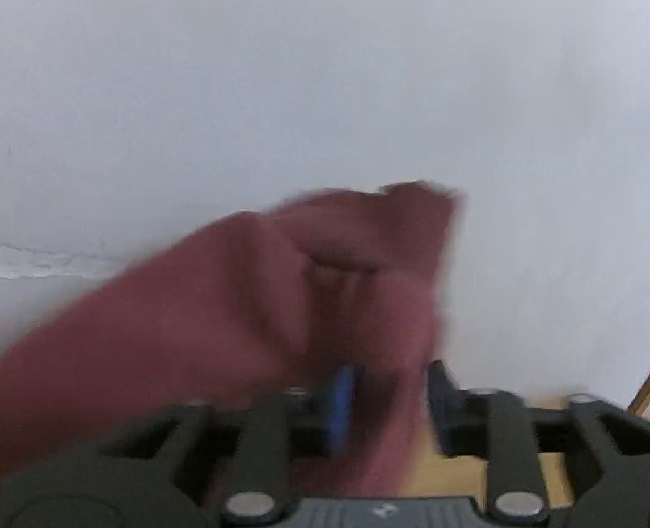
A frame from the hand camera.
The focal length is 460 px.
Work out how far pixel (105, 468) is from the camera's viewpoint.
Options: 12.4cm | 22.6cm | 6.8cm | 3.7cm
6.8cm
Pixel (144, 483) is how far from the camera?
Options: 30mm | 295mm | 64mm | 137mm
64mm
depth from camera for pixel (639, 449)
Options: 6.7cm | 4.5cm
6.7cm
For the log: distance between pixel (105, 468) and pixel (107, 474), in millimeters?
2mm
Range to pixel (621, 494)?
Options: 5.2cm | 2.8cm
5.2cm
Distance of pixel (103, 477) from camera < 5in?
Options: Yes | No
Yes
